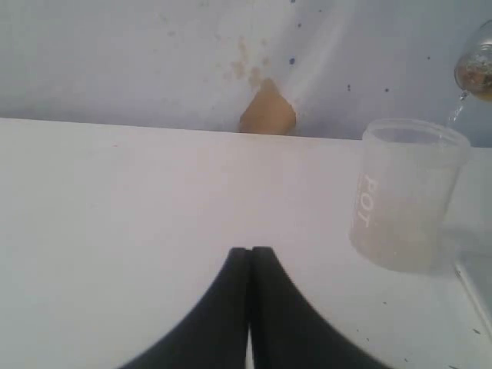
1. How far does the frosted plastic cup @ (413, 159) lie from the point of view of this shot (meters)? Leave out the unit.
0.341
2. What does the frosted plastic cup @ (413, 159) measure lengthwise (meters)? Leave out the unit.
0.155
